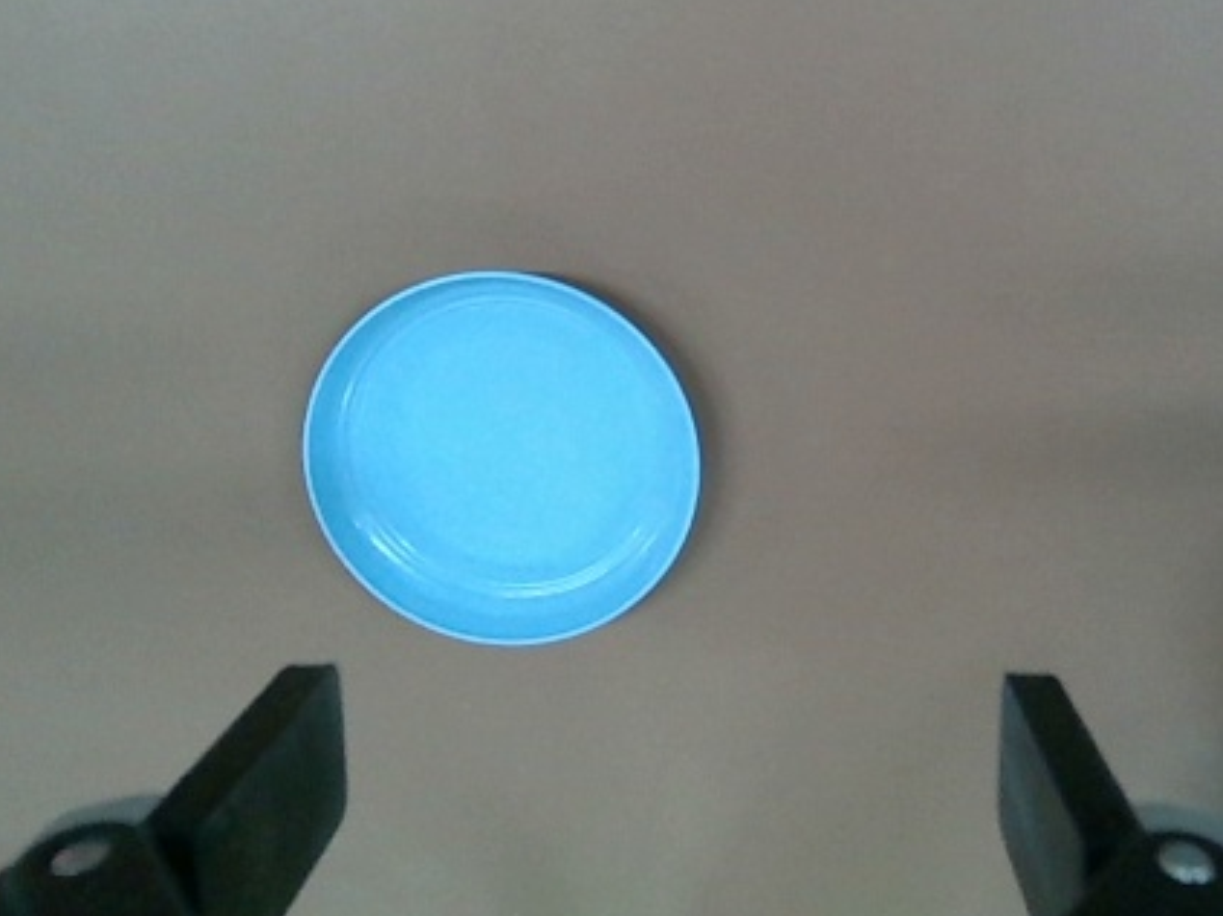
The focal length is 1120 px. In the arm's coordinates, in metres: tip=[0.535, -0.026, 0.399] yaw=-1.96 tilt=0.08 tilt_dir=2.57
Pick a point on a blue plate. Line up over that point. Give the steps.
Blue plate: at (501, 455)
Spot straight below the gripper: (738, 256)
Error right in the image ≈ -0.123 m
Error up in the image ≈ -0.102 m
Image right, in the arm's axes = (cos(yaw), sin(yaw)) = (cos(-1.96), sin(-1.96)) = (-0.379, -0.925)
Image up, in the arm's axes = (-sin(yaw), cos(yaw)) = (0.925, -0.379)
Move = error right × image right + error up × image up = -0.123 × (-0.379, -0.925) + (-0.102) × (0.925, -0.379) = (-0.048, 0.152) m
Target = tip + move = (0.535, -0.026) + (-0.048, 0.152) = (0.487, 0.126) m
Distance to move = √((-0.048)² + 0.152²) = 0.159 m
Lined up to begin with (within 0.02 m)? 0.159 ≥ 0.02, so no
